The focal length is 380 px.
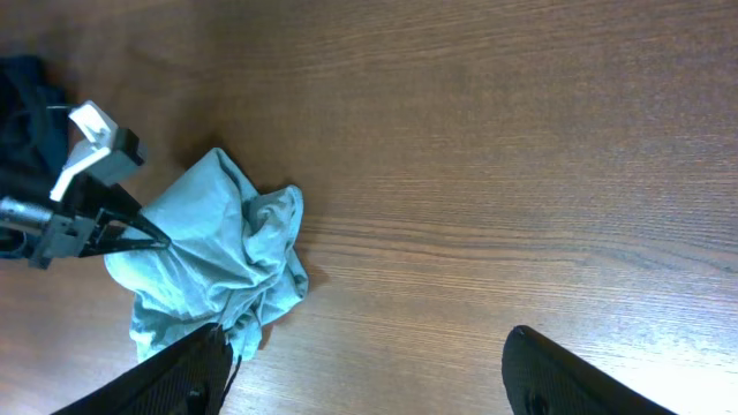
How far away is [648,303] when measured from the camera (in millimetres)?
287

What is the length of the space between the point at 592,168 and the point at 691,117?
0.071 m

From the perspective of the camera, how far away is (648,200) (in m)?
0.280

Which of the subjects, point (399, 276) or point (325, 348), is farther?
point (325, 348)

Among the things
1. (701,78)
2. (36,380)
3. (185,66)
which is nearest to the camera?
(701,78)

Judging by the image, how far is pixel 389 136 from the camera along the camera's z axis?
343mm

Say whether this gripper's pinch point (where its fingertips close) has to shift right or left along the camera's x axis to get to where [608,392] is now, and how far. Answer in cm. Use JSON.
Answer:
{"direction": "right", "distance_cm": 4.0}

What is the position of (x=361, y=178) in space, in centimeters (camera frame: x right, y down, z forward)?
(-0.4, -2.7, 35.6)

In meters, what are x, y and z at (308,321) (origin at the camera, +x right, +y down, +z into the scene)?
(-0.060, 0.120, 0.392)

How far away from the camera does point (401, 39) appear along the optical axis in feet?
1.082

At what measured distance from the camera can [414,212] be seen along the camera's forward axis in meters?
0.342

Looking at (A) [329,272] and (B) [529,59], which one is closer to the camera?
(B) [529,59]

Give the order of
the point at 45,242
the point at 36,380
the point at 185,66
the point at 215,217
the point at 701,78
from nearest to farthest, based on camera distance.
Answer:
the point at 701,78, the point at 45,242, the point at 215,217, the point at 185,66, the point at 36,380

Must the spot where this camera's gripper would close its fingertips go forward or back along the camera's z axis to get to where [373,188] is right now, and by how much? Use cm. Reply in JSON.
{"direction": "forward", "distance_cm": 25.8}

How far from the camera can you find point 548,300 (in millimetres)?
311

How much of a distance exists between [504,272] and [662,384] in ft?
0.469

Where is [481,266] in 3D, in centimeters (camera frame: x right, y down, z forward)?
(10.1, 5.3, 32.7)

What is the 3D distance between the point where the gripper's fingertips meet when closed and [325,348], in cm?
31.7

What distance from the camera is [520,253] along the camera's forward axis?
12.38 inches

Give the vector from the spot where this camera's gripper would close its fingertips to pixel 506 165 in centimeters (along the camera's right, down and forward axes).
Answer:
(11.8, -6.9, 21.7)

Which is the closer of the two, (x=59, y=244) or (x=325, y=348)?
(x=59, y=244)

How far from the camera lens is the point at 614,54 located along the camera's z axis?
0.278m

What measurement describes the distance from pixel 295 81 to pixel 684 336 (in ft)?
1.285

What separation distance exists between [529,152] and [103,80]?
19.48 inches

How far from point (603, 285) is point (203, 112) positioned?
42.0 cm

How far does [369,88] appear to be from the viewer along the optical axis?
0.344 meters

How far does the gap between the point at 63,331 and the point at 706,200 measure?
2.468ft
